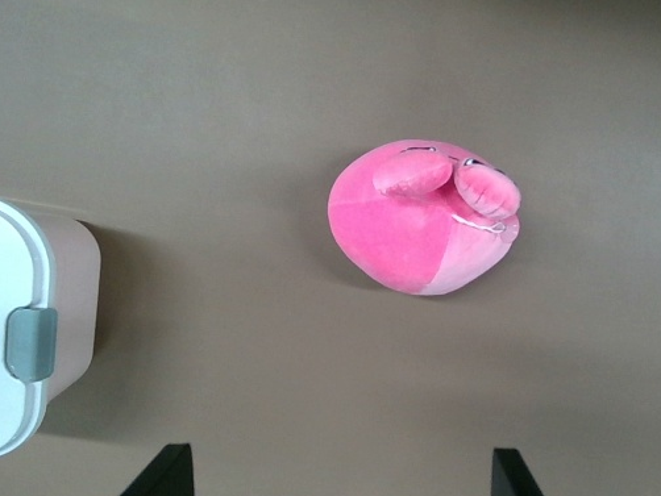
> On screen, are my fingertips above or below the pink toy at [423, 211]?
Below.
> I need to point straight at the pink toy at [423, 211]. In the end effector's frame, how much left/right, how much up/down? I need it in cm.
Right: 4.9 centimeters, up: 8.3 centimeters.
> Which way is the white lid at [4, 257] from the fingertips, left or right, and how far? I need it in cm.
Left: 30.3 centimeters.
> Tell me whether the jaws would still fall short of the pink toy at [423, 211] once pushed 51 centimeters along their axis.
Nope.
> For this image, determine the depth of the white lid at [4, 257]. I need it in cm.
42.4 centimeters.
